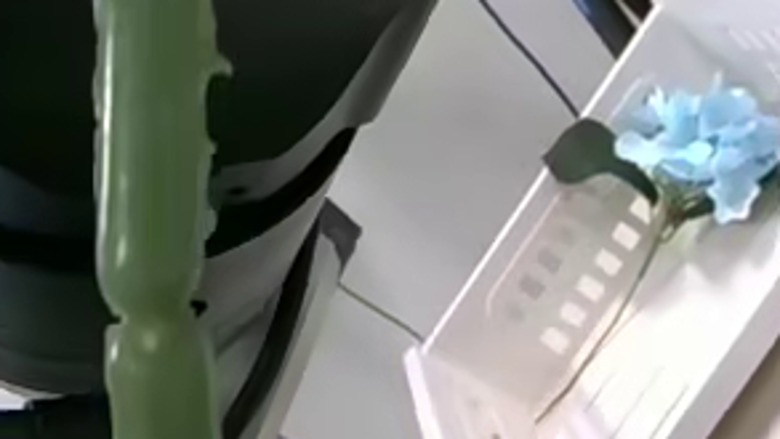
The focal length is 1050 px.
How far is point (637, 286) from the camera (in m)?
0.799
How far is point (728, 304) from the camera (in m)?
0.662
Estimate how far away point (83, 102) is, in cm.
11.6
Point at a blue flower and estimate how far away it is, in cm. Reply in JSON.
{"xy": [725, 150], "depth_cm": 67.0}
